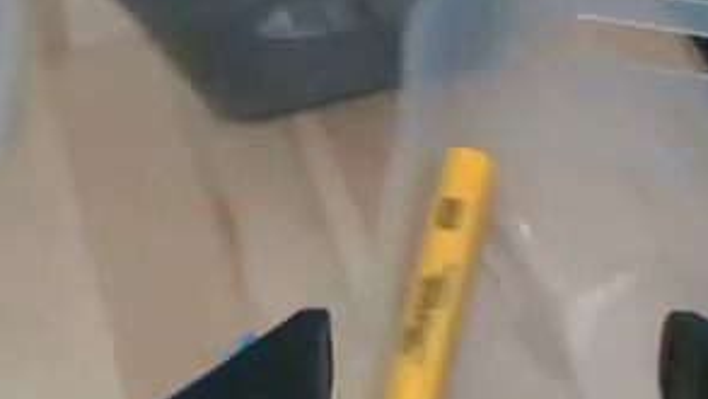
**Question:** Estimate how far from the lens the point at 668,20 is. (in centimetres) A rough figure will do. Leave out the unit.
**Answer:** 22

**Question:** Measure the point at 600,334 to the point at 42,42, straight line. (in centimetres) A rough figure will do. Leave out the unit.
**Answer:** 25

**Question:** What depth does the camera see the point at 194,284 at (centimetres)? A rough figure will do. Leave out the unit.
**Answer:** 28

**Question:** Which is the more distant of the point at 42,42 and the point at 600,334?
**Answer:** point at 42,42

